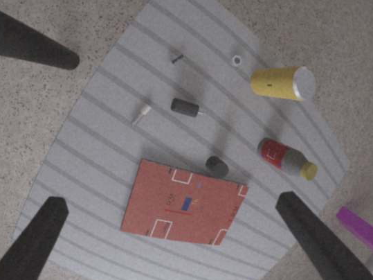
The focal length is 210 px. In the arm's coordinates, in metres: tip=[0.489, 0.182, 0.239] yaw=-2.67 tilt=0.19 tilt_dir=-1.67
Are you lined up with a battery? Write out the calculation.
Battery: at (140, 115)
Where the gripper would land: (142, 116)
Error right in the picture: about -0.003 m
Error up in the picture: about 0.003 m
Picture right, in the arm's axes = (cos(yaw), sin(yaw)) = (cos(-2.67), sin(-2.67)) = (-0.891, -0.454)
Picture up, in the arm's axes = (-sin(yaw), cos(yaw)) = (0.454, -0.891)
Move = error right * picture right + error up * picture up = -0.003 * (-0.891, -0.454) + 0.003 * (0.454, -0.891) = (0.004, -0.001) m
New position = tip + move = (0.489, 0.182) + (0.004, -0.001) = (0.493, 0.181) m
Length of the move = sqrt(0.004^2 + (-0.001)^2) = 0.004 m
Lined up (within 0.02 m)? 0.004 < 0.02, so yes
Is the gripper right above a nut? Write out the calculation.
Nut: at (239, 60)
Where the gripper would land: (142, 116)
Error right in the picture: about 0.181 m
Error up in the picture: about 0.108 m
Picture right, in the arm's axes = (cos(yaw), sin(yaw)) = (cos(-2.67), sin(-2.67)) = (-0.891, -0.454)
Picture up, in the arm's axes = (-sin(yaw), cos(yaw)) = (0.454, -0.891)
Move = error right * picture right + error up * picture up = 0.181 * (-0.891, -0.454) + 0.108 * (0.454, -0.891) = (-0.112, -0.178) m
New position = tip + move = (0.489, 0.182) + (-0.112, -0.178) = (0.377, 0.004) m
Length of the move = sqrt((-0.112)^2 + (-0.178)^2) = 0.210 m
Lined up (within 0.02 m)? 0.210 >= 0.02, so no
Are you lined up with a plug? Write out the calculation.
Plug: at (185, 108)
Where the gripper would land: (142, 116)
Error right in the picture: about 0.070 m
Error up in the picture: about 0.016 m
Picture right, in the arm's axes = (cos(yaw), sin(yaw)) = (cos(-2.67), sin(-2.67)) = (-0.891, -0.454)
Picture up, in the arm's axes = (-sin(yaw), cos(yaw)) = (0.454, -0.891)
Move = error right * picture right + error up * picture up = 0.070 * (-0.891, -0.454) + 0.016 * (0.454, -0.891) = (-0.055, -0.046) m
New position = tip + move = (0.489, 0.182) + (-0.055, -0.046) = (0.434, 0.136) m
Length of the move = sqrt((-0.055)^2 + (-0.046)^2) = 0.072 m
Lined up (within 0.02 m)? 0.072 >= 0.02, so no
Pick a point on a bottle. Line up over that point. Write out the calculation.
Bottle: at (286, 159)
Where the gripper would land: (142, 116)
Error right in the picture: about 0.242 m
Error up in the picture: about -0.060 m
Picture right, in the arm's axes = (cos(yaw), sin(yaw)) = (cos(-2.67), sin(-2.67)) = (-0.891, -0.454)
Picture up, in the arm's axes = (-sin(yaw), cos(yaw)) = (0.454, -0.891)
Move = error right * picture right + error up * picture up = 0.242 * (-0.891, -0.454) + (-0.060) * (0.454, -0.891) = (-0.243, -0.056) m
New position = tip + move = (0.489, 0.182) + (-0.243, -0.056) = (0.246, 0.126) m
Length of the move = sqrt((-0.243)^2 + (-0.056)^2) = 0.249 m
Already lined up (within 0.02 m)? 0.249 >= 0.02, so no
